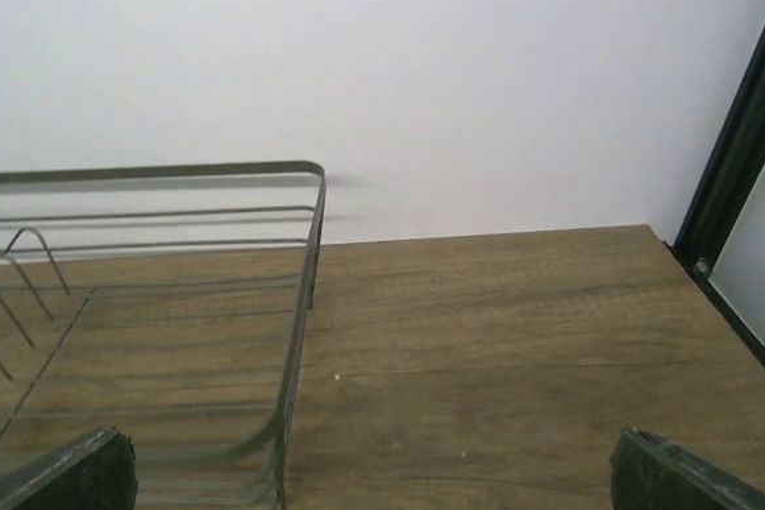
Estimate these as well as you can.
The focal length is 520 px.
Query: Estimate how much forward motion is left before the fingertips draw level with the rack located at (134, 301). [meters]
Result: 0.326 metres.
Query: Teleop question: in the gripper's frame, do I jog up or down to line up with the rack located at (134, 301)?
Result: Down.
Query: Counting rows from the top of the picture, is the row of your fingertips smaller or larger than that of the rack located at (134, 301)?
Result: Larger.
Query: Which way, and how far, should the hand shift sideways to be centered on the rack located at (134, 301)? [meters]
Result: 0.209 metres to the left.
